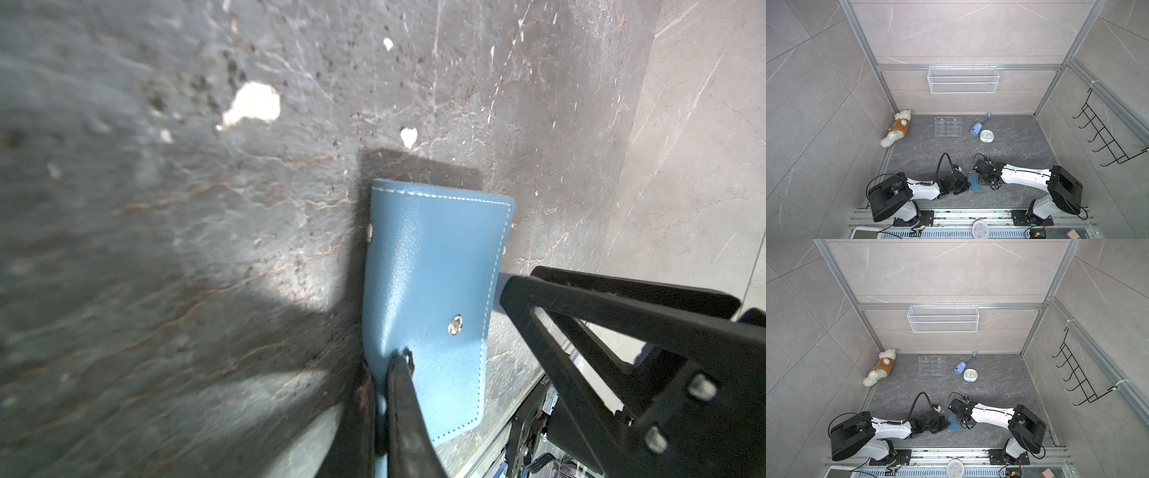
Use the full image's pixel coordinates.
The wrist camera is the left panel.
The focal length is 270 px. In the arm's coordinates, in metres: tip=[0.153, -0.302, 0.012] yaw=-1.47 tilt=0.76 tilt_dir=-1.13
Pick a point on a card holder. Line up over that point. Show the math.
Card holder: at (435, 256)
Spot straight below the gripper: (363, 366)
Gap right in the image ≈ 0.017 m
Gap up in the image ≈ 0.041 m
Image right, in the arm's axes = (cos(yaw), sin(yaw)) = (cos(-1.47), sin(-1.47)) = (0.101, -0.995)
Image up, in the arm's axes = (-sin(yaw), cos(yaw)) = (0.995, 0.101)
Move = gap right * image right + gap up * image up = 0.017 * (0.101, -0.995) + 0.041 * (0.995, 0.101) = (0.043, -0.013) m
Target = tip + move = (0.153, -0.302) + (0.043, -0.013) = (0.196, -0.315) m
Distance to move = sqrt(0.043^2 + (-0.013)^2) = 0.045 m
Lined up before moving (within 0.02 m)? 0.045 >= 0.02, so no
